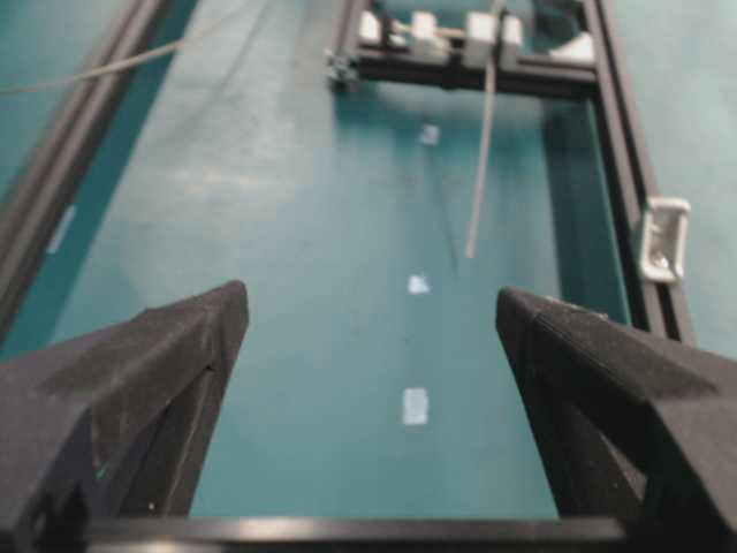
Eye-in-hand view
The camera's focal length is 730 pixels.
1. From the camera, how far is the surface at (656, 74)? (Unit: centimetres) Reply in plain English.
Its depth is about 52.0 centimetres.
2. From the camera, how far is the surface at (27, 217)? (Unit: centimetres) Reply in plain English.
Its depth is about 36.6 centimetres.
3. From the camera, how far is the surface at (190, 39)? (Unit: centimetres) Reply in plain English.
Its depth is about 51.1 centimetres.
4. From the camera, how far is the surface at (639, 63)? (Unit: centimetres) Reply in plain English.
Its depth is about 52.8 centimetres.
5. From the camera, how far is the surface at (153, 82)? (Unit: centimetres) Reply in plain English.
Its depth is about 47.8 centimetres.
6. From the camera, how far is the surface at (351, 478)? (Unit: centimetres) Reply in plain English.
Its depth is about 30.8 centimetres.
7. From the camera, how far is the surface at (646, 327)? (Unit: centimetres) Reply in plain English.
I'd say 32.5 centimetres.
